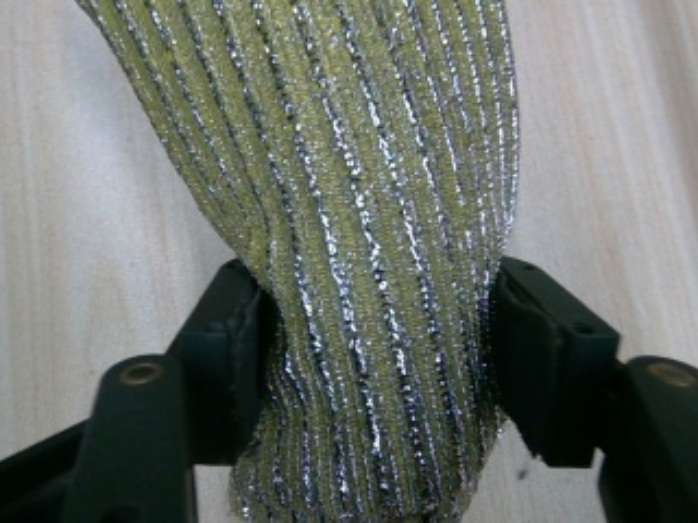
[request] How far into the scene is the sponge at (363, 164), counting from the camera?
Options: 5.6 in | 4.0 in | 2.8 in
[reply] 2.8 in
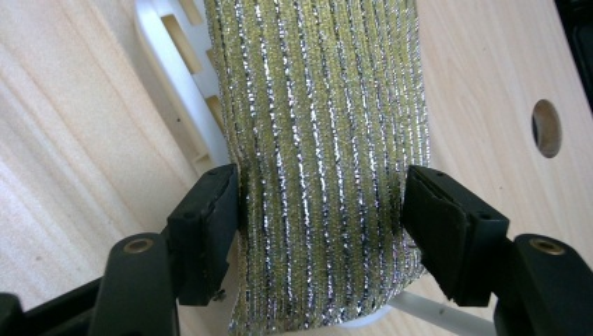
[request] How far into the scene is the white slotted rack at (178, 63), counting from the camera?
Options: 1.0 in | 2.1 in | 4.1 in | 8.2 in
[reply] 4.1 in
